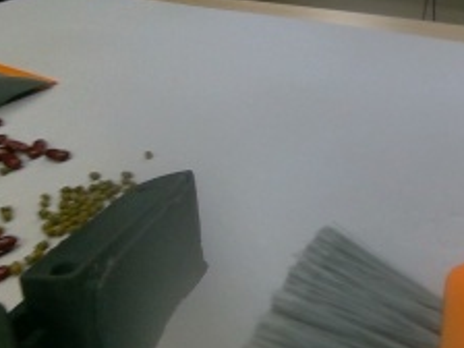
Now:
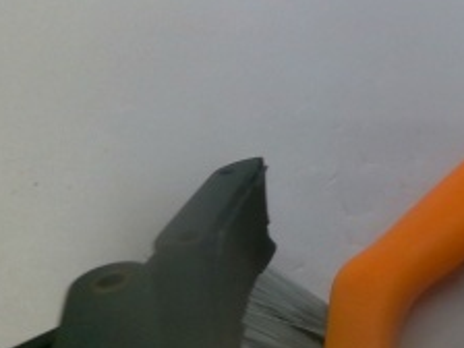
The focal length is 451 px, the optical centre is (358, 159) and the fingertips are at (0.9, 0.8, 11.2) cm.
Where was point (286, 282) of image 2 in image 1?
[404, 279]
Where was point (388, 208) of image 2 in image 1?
out of view
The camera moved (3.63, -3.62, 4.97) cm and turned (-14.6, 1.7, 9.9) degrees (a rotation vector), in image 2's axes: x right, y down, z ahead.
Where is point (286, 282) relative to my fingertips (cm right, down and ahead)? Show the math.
Match in image 1: (404, 279)
Lens distortion: small
Without the rotation = (404, 279) rotated by (14.6, -1.7, -9.9) degrees = (399, 154)
Parallax in y = 154 − 282 = -128 px
Pixels from centre = 154 − 159 = -5 px
Depth = (focal length × move down − pixels from centre × move ahead) ÷ parallax = (451 × (-3.62) − (-5) × 4.97) ÷ (-128) = (-1632.62 − (-24.85)) ÷ (-128) = -1607.77 ÷ (-128) = 12.6 cm
Right of the camera = (x − centre x) × depth ÷ focal length = (286 − 358) × 12.6 ÷ 451 = -2.0 cm
Down from the camera = (y − centre y) × depth ÷ focal length = (282 − 159) × 12.6 ÷ 451 = 3.4 cm
From the fingertips = (right, down, depth) − fingertips = (-2.0, 3.4, 12.6) − (0.9, 0.8, 11.2) = (-2.9, 2.6, 1.4) cm
Between the fingers? no
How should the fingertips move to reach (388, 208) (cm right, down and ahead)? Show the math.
Match in image 1: out of view, so can't triangulate
Estimated depth ≈ 15.0 cm
Right of the camera = (x − centre x) × depth ÷ focal length = (388 − 358) × 15.0 ÷ 451 = 1.0 cm
Down from the camera = (y − centre y) × depth ÷ focal length = (208 − 159) × 15.0 ÷ 451 = 1.6 cm
From the fingertips = (right, down, depth) − fingertips = (1.0, 1.6, 15.0) − (0.9, 0.8, 11.2) = (0.1, 0.8, 3.8) cm
Between the fingers? no
